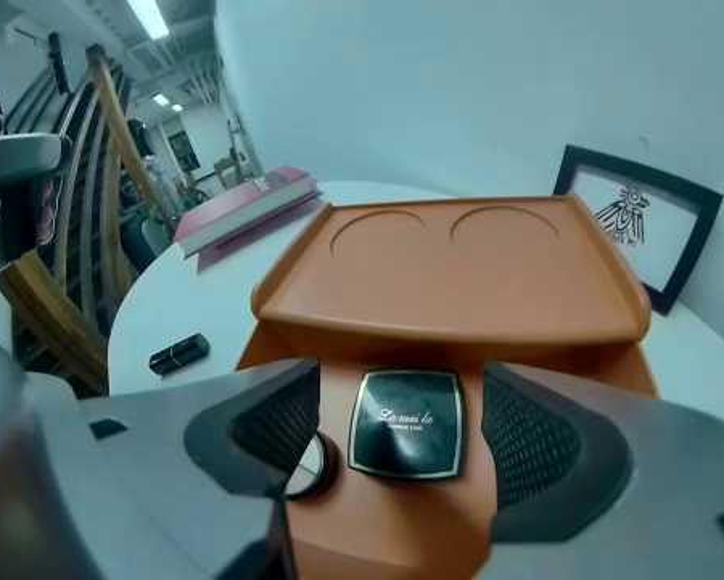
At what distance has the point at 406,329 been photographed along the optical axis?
13.3cm

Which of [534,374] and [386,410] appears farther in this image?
[386,410]

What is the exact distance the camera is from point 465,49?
0.594 ft

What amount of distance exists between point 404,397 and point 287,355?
0.10 metres

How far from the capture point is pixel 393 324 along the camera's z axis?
0.14 meters

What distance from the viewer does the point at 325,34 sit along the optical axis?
361 millimetres

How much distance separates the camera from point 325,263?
192 mm

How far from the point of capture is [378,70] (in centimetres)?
31.5

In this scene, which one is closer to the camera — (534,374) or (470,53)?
(534,374)

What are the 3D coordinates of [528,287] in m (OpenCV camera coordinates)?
(0.097, 0.002, 0.124)

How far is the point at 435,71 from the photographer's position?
0.24 metres

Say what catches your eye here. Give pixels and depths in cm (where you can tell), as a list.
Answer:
- black lipstick [179, 353]: 24.3 cm
- round compact [306, 472]
- black square compact [406, 414]: 14.0 cm

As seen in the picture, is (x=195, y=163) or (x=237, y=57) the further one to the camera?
(x=195, y=163)

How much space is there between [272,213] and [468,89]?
14.25 inches

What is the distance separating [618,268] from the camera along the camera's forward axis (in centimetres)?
9.7

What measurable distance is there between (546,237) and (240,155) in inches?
171.66

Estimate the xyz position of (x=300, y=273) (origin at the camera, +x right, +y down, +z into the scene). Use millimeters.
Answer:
(-49, -12, 191)

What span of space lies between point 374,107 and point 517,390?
19.63 inches
